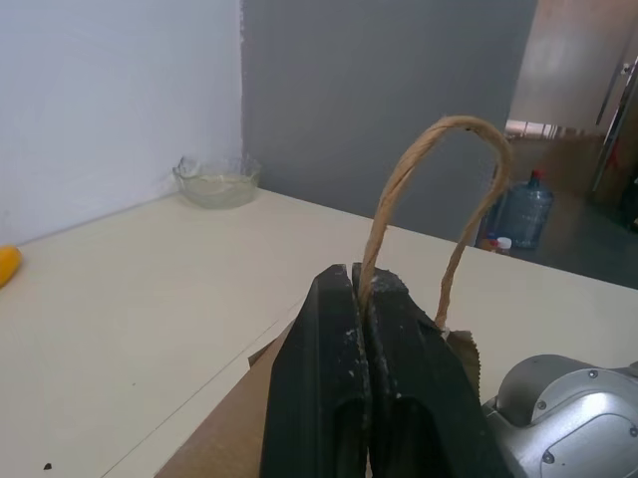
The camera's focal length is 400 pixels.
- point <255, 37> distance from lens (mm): 865
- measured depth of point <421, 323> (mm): 69
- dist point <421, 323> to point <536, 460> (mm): 160
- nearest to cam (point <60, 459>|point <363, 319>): point <363, 319>
